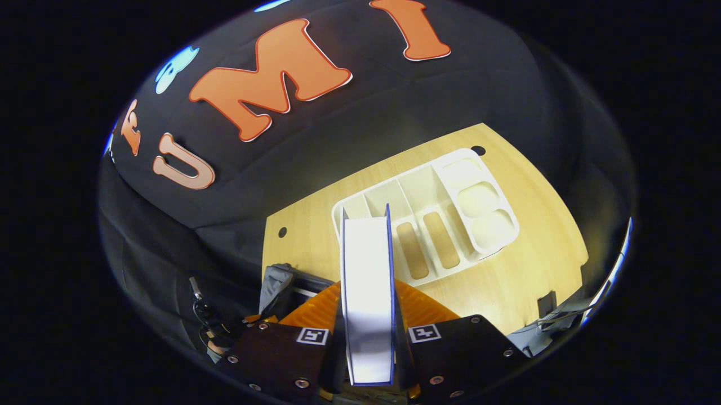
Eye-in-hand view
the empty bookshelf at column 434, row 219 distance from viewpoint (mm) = 457
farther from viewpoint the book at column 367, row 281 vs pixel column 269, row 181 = pixel column 269, row 181
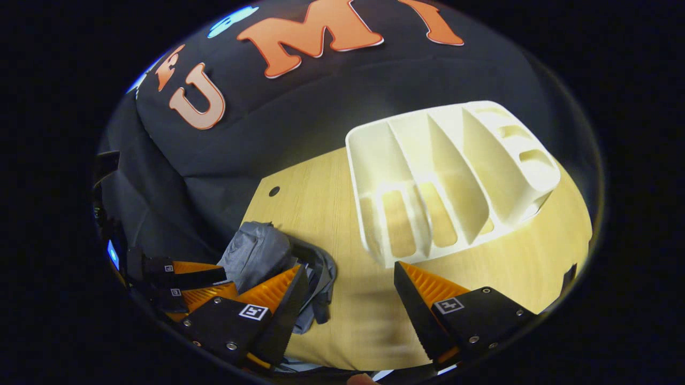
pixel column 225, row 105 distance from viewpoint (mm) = 390
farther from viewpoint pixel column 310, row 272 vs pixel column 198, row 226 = pixel column 198, row 226
